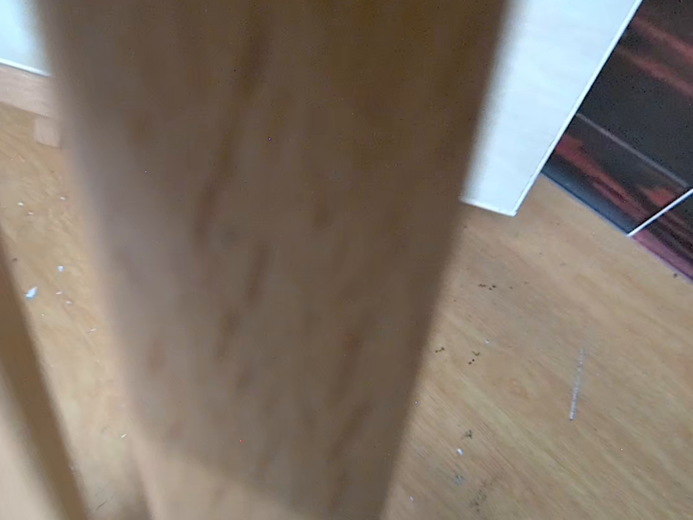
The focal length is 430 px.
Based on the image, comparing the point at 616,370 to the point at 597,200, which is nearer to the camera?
the point at 616,370

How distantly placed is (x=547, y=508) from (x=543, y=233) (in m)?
0.190

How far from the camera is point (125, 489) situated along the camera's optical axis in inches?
7.50

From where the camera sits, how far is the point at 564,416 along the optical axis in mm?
296

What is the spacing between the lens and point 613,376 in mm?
325

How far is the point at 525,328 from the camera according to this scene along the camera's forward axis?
12.77 inches

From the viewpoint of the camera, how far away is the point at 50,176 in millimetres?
266

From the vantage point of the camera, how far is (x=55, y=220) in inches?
9.87

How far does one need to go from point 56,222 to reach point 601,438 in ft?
1.183

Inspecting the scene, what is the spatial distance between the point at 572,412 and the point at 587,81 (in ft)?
0.584

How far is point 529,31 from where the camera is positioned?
0.838 feet

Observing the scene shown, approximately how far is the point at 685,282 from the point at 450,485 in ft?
0.858

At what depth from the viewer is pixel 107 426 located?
20.2cm

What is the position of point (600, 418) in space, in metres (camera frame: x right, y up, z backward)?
(0.151, -0.092, -0.304)

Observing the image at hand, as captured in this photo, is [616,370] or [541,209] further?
[541,209]

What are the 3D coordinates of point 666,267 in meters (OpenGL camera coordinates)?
(0.236, -0.008, -0.395)

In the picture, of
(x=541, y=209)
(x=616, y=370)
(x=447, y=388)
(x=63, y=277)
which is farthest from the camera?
(x=541, y=209)

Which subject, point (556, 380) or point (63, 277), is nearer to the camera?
point (63, 277)

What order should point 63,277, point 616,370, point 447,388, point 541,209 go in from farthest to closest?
point 541,209, point 616,370, point 447,388, point 63,277

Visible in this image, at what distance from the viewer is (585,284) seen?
1.188 feet

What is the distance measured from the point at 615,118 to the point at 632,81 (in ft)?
0.085

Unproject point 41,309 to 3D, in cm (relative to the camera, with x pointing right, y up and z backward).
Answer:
(-17.6, -2.6, -21.9)

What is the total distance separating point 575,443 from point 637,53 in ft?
0.826
